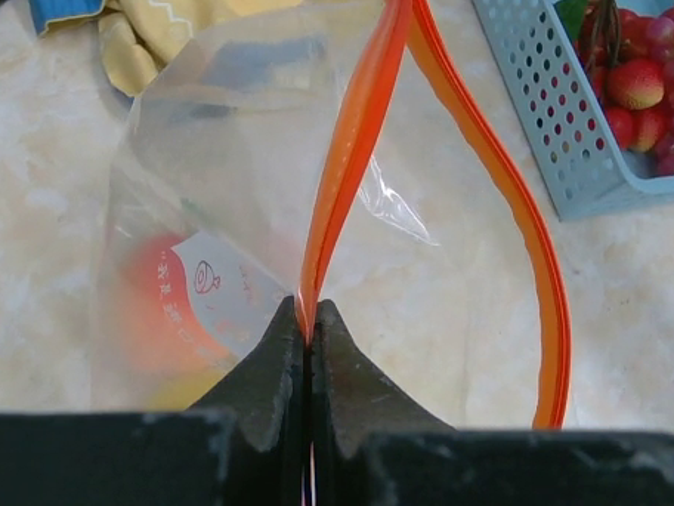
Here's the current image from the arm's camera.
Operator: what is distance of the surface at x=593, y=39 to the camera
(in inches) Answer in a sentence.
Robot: The surface at x=593, y=39 has a depth from the camera of 17.1 inches.
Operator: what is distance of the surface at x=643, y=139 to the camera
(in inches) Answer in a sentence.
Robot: The surface at x=643, y=139 has a depth from the camera of 17.8 inches.
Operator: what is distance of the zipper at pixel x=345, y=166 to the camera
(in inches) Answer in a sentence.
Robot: The zipper at pixel x=345, y=166 has a depth from the camera of 5.3 inches.
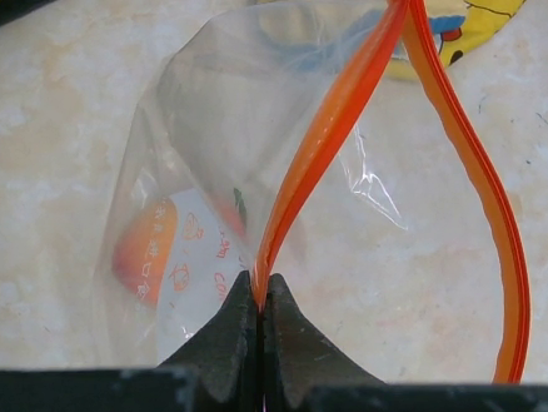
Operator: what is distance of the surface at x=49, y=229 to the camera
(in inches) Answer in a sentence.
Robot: The surface at x=49, y=229 has a depth from the camera of 13.4 inches.
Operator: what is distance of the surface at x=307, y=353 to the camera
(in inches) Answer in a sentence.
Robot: The surface at x=307, y=353 has a depth from the camera of 3.4 inches.
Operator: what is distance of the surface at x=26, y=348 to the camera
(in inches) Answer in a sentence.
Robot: The surface at x=26, y=348 has a depth from the camera of 12.6 inches.
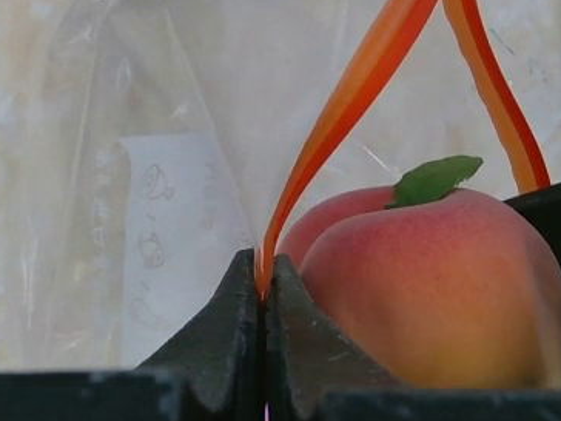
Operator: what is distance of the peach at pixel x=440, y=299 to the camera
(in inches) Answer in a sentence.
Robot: The peach at pixel x=440, y=299 has a depth from the camera of 4.9 inches.
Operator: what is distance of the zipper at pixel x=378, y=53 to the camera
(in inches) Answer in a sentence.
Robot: The zipper at pixel x=378, y=53 has a depth from the camera of 5.4 inches.
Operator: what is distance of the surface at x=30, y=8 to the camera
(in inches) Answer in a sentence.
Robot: The surface at x=30, y=8 has a depth from the camera of 13.7 inches.
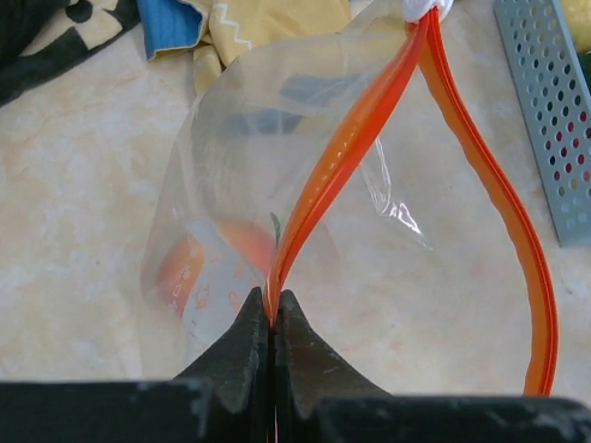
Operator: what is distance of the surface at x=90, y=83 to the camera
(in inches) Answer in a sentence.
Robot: The surface at x=90, y=83 has a depth from the camera of 16.2 inches.
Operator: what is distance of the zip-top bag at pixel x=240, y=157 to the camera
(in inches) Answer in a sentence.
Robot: The zip-top bag at pixel x=240, y=157 has a depth from the camera of 15.6 inches.
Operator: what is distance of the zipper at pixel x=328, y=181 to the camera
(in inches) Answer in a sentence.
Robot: The zipper at pixel x=328, y=181 has a depth from the camera of 5.1 inches.
